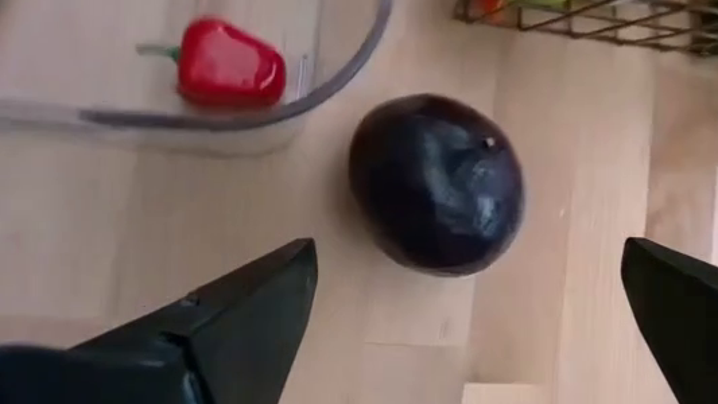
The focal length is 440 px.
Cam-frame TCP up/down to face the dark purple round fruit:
up
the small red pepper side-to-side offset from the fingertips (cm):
left: 8
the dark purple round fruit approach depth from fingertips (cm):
4
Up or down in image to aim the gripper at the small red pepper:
up
